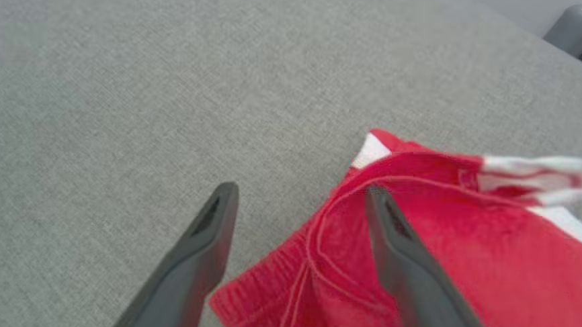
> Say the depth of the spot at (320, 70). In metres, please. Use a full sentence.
From the viewpoint of this photo, the spot at (320, 70) is 0.209 metres away.
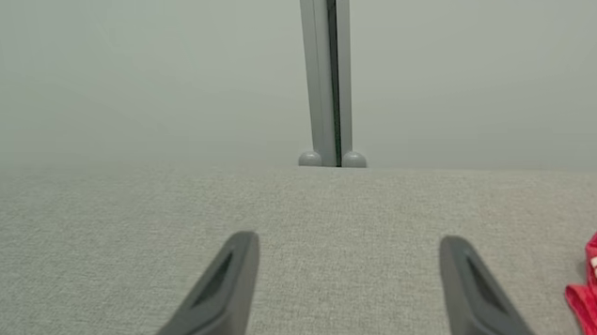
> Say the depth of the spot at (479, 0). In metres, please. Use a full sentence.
From the viewpoint of this photo, the spot at (479, 0) is 0.593 metres away.
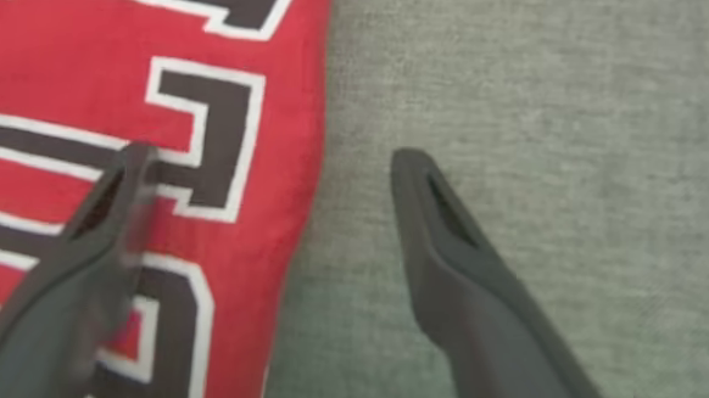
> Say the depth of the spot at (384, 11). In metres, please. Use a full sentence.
From the viewpoint of this photo, the spot at (384, 11) is 0.123 metres away.
